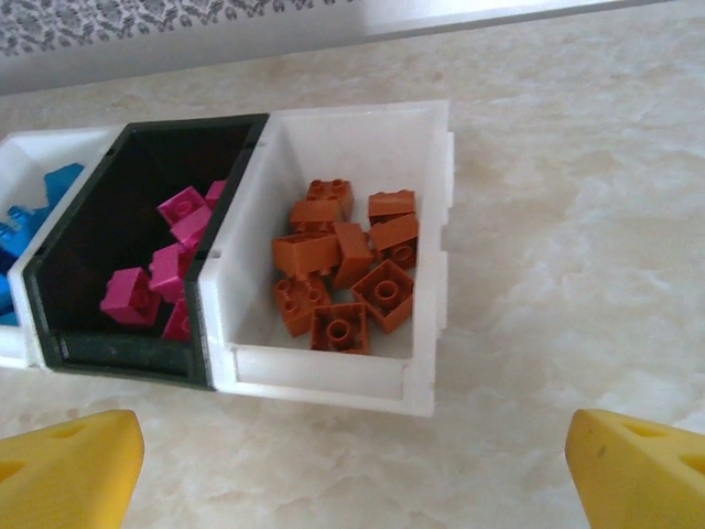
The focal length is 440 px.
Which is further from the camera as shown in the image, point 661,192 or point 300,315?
point 661,192

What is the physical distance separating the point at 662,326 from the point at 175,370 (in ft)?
0.906

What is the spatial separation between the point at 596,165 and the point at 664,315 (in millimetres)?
126

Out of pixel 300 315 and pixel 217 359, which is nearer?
pixel 217 359

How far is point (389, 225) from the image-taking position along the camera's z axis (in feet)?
0.908

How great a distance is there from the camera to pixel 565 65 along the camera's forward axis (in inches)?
15.40

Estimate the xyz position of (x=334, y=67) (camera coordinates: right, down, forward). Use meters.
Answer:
(-0.020, -0.217, 0.466)

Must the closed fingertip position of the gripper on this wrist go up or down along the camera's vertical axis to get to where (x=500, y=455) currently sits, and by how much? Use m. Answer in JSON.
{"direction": "down", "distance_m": 0.060}

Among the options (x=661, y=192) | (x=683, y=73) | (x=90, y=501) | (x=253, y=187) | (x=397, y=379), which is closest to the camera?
(x=90, y=501)

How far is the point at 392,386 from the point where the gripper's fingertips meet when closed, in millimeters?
123

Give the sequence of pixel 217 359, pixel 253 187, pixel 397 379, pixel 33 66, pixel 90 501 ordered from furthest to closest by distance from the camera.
pixel 33 66, pixel 253 187, pixel 217 359, pixel 397 379, pixel 90 501

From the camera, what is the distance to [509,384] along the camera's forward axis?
0.239 metres

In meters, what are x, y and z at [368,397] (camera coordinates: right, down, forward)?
(0.008, 0.064, 0.216)

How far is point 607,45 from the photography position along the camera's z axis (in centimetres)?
39.6

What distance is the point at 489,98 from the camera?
385mm

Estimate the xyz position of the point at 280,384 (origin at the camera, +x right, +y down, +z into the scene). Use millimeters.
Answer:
(-38, 60, 227)

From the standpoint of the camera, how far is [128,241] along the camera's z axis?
12.62 inches

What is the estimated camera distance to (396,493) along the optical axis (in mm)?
219

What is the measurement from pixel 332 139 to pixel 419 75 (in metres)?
0.184

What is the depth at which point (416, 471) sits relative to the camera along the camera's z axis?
223mm

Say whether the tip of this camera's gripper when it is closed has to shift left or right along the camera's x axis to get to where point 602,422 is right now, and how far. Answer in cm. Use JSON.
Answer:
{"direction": "right", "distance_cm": 4.7}

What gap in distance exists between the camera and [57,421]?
28.2 centimetres

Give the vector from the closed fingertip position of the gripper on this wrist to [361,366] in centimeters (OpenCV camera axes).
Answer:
(0.4, 1.3, 12.2)

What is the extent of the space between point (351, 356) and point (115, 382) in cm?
17.9

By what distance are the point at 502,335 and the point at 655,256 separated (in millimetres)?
110

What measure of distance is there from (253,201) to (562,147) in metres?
0.241

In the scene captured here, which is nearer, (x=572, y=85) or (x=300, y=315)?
(x=300, y=315)
